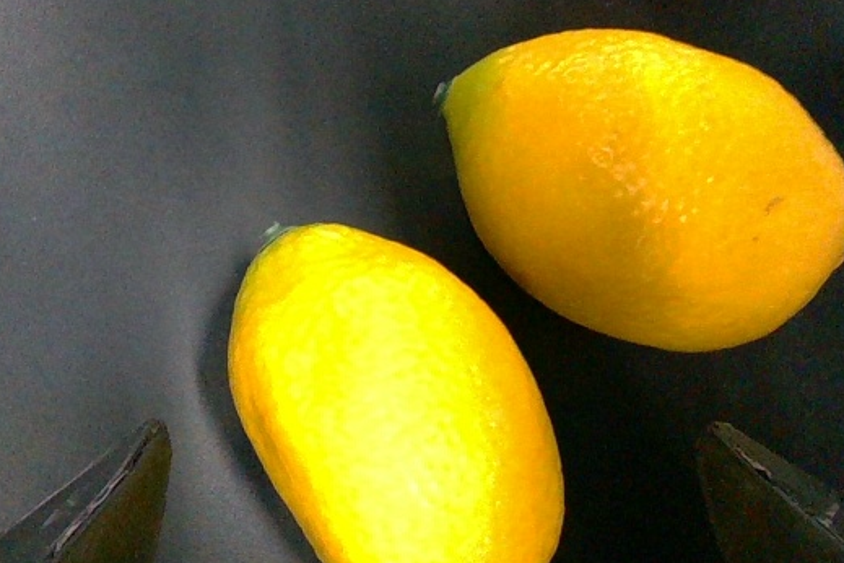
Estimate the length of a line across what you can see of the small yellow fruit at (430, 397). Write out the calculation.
Real size ≈ 5.2 cm
Edge pixels: (279, 494), (514, 345)
Size in the image = √((514 - 279)² + (494 - 345)²) = 278 px
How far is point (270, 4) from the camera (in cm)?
17.9
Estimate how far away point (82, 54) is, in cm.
16.2
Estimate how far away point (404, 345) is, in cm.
11.0
